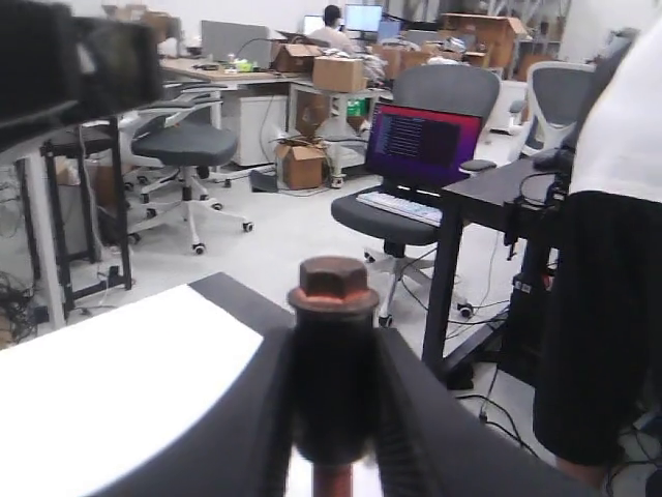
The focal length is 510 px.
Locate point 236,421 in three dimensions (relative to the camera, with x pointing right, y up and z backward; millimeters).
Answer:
(-14, -30, -78)

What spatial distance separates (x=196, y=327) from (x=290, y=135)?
9.628 ft

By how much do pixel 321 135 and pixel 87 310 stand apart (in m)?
2.081

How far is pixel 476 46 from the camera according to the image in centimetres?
399.2

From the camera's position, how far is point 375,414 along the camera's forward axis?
0.347ft

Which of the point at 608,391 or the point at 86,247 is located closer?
the point at 608,391

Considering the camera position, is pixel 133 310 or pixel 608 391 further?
pixel 608 391

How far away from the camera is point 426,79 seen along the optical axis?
2059 mm

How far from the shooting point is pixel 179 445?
0.234ft

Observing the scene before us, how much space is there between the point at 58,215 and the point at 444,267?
133.6cm

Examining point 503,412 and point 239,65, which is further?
point 239,65

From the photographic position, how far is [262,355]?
0.100m

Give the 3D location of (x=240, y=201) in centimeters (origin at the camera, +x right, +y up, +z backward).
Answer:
(-55.8, 14.4, -311.7)

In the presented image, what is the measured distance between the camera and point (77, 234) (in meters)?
2.233

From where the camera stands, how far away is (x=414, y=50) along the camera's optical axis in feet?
11.604

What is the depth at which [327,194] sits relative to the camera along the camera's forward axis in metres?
3.347

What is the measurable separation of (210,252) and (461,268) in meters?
1.222
